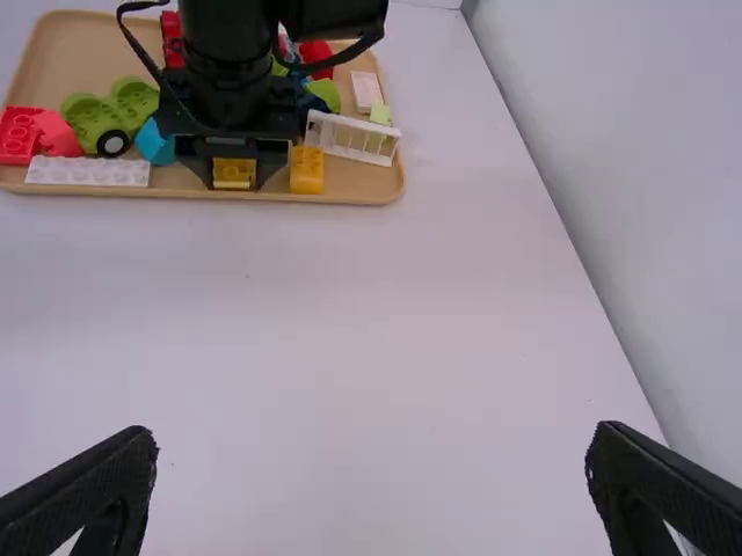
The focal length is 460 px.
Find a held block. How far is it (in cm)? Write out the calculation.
Position in the image: (235, 174)
Opposite edges: (212, 174), (255, 174)
Size in pixels = 255 - 212 = 43 px
Physical size ~ 3.8 cm
Distance from the camera = focal length * physical size / size in pixels = 460 * 3.8 / 43 = 40.7 cm
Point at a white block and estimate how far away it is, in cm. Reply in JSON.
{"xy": [86, 172], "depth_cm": 39.4}
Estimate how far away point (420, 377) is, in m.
0.378
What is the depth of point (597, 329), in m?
0.447
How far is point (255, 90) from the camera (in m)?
0.317
